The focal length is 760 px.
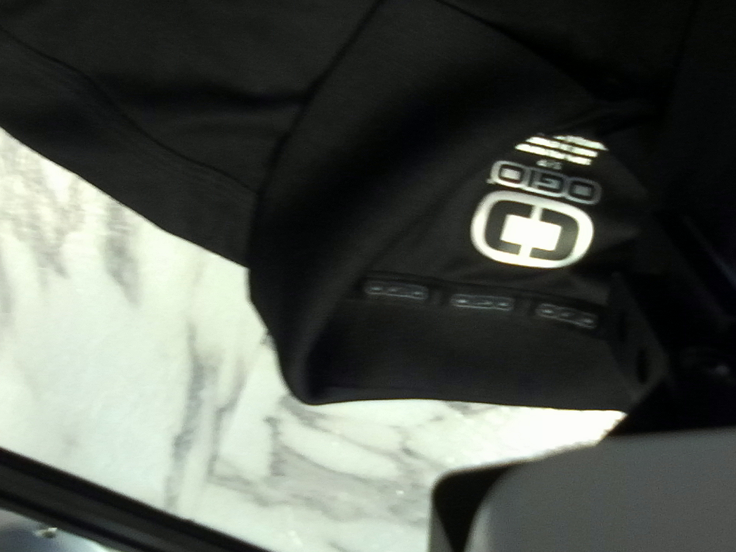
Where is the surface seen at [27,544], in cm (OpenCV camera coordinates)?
(-16.6, 13.1, 37.0)

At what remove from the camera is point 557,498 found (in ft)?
0.24

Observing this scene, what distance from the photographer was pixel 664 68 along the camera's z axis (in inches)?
8.73

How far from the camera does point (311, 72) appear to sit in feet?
0.80

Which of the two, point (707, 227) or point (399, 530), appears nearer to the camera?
point (707, 227)

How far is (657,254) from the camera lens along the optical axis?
5.62 inches

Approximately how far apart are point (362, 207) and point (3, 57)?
0.13m

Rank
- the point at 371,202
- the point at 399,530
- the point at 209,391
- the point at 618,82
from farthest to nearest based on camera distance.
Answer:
the point at 399,530 → the point at 209,391 → the point at 371,202 → the point at 618,82

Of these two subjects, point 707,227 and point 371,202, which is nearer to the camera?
point 707,227

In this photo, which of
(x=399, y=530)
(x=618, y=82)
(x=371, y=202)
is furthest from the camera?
(x=399, y=530)

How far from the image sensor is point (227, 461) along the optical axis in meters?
0.34

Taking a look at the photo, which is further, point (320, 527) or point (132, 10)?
point (320, 527)

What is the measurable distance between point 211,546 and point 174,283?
14.0 cm

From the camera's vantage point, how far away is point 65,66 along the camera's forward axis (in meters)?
0.25

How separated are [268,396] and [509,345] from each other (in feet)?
0.35

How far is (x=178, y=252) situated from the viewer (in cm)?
28.7

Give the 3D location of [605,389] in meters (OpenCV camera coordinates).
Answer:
(0.085, 0.040, 0.270)

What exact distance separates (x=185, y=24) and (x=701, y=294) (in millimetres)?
184

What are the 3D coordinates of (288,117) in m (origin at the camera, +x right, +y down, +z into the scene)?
(-0.026, -0.053, 0.251)

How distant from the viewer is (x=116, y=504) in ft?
1.19

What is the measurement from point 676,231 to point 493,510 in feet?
0.28

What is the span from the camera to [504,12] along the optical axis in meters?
0.23

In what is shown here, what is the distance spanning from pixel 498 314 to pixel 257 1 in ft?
0.43
